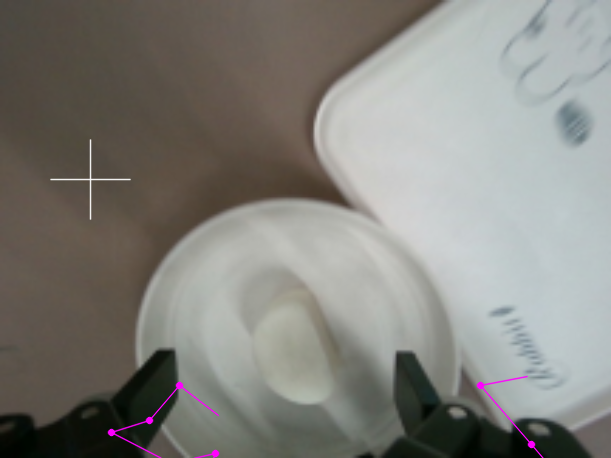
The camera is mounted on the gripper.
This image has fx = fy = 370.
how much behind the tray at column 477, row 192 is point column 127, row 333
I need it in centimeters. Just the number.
3.7
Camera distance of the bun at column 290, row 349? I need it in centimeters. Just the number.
22.9
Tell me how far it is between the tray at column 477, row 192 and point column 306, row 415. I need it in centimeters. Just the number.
19.2
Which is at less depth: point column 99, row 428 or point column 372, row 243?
point column 99, row 428
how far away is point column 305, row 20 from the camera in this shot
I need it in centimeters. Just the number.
20.8
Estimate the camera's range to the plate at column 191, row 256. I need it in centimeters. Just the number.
22.3
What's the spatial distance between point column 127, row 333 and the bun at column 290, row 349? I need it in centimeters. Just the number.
12.5
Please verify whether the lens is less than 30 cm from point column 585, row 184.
yep
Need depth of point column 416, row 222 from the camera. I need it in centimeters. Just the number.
23.4
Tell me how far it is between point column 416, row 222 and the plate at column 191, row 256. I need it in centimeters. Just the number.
14.1
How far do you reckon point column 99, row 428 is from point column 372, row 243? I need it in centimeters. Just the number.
16.5
